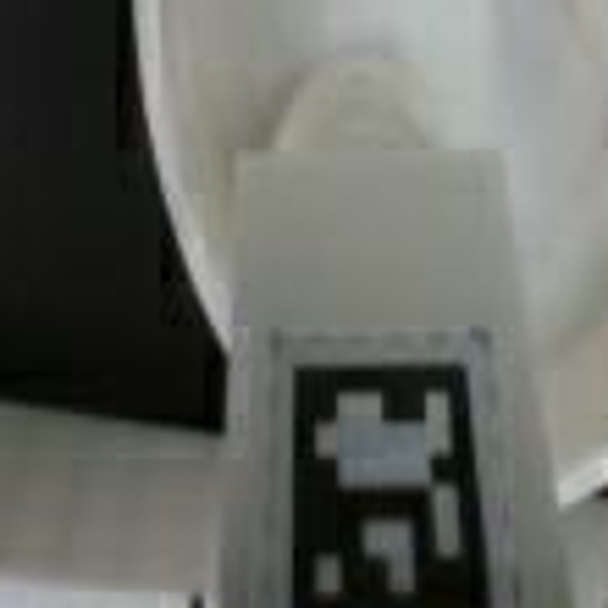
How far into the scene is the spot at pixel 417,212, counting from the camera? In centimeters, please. 9.2
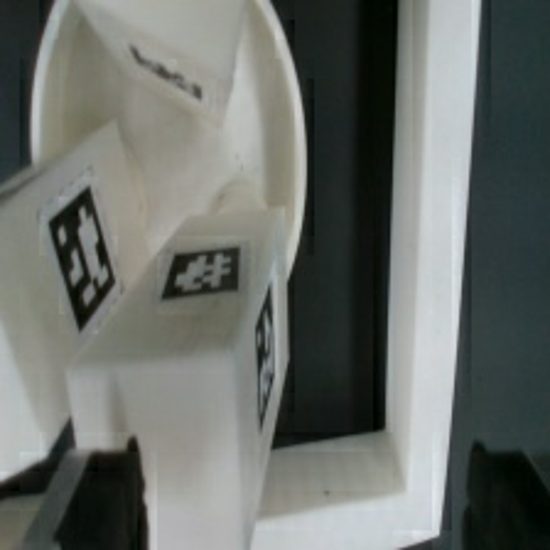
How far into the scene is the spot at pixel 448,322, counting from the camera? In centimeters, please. 17.1
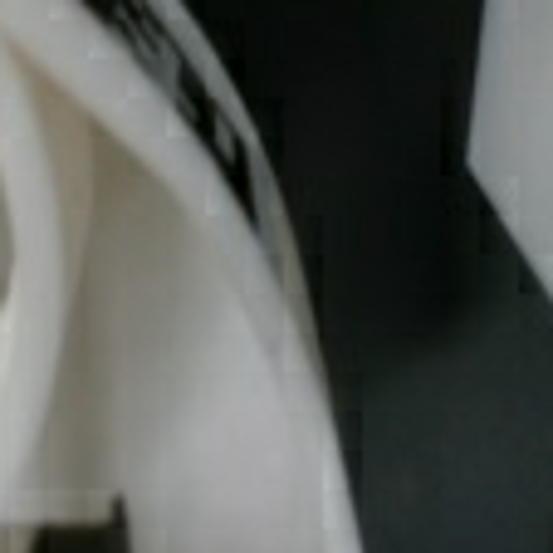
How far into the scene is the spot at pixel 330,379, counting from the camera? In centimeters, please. 10.2
